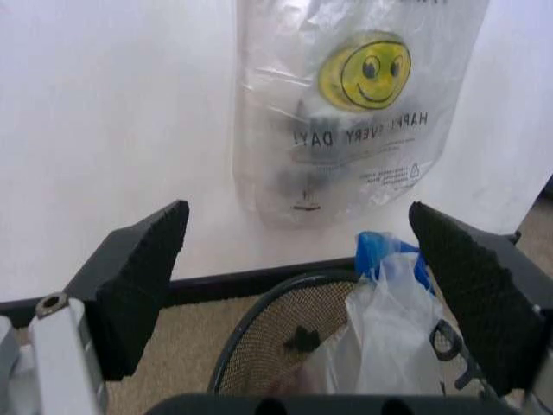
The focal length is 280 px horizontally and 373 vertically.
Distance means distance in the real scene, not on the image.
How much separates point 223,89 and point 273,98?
67mm

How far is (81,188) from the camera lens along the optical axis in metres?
0.391

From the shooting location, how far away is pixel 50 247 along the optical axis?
1.409 feet

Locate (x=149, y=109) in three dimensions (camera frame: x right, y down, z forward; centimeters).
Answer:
(-16.0, -9.6, 35.7)

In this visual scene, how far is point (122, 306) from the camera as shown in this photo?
80mm

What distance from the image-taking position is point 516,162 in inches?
21.48

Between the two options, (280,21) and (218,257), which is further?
(218,257)

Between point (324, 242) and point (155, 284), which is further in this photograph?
point (324, 242)

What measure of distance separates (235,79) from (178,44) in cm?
7.2

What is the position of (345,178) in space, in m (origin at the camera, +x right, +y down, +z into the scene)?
(0.101, -0.033, 0.401)

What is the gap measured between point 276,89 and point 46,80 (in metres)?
0.266

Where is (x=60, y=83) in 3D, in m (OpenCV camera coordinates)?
(-0.249, -0.110, 0.324)

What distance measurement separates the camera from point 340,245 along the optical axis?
55.3 cm

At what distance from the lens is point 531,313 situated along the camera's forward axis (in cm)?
7.1

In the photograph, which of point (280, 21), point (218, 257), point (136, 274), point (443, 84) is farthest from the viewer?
point (218, 257)

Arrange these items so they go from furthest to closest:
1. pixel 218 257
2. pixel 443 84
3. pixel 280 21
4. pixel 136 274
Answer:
pixel 218 257 → pixel 443 84 → pixel 280 21 → pixel 136 274

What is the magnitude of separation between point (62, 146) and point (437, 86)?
507mm

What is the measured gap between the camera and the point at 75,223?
417mm

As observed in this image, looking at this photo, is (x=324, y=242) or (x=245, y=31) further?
(x=324, y=242)

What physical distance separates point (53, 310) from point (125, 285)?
0.017 metres

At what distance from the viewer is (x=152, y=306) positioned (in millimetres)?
95

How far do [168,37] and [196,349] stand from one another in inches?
14.93

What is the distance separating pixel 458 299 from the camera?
9.6cm
